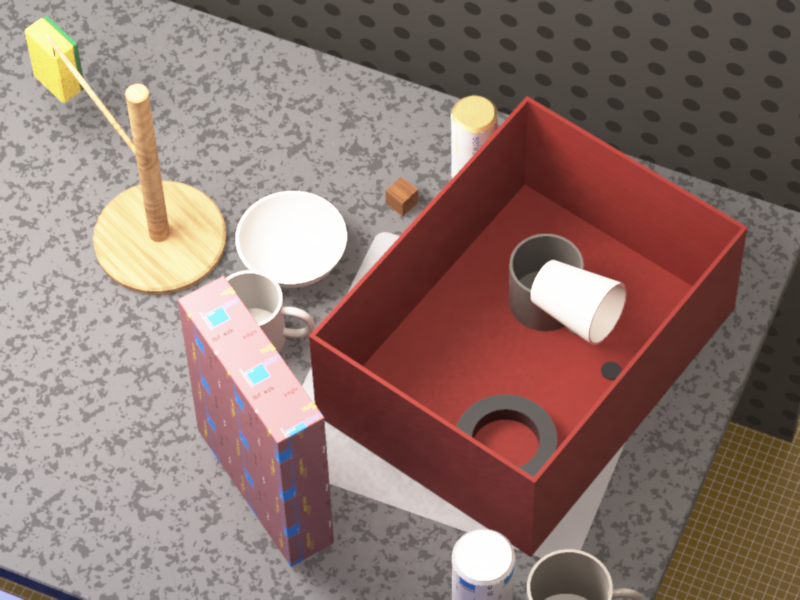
Measure the bowl seen at x=291, y=238 to the cup seen at x=580, y=300, straight line.
(A) 0.40m
(B) 0.63m

A

Find out if the can seen at x=483, y=567 is farther than 2m from the camera
(A) Yes
(B) No

A

Give me the depth of point x=555, y=583.
(A) 1.77m
(B) 3.03m

B

What is the distance between the camera and point x=585, y=20?
(A) 3.38m
(B) 0.95m
(C) 1.79m

A

From where this photo was taken, how far away is the block seen at x=401, y=196?
(A) 1.78m
(B) 3.31m

B

How far away does the bowl seen at x=291, y=238 sit from the point where this was shot?
(A) 3.30m
(B) 1.83m

A

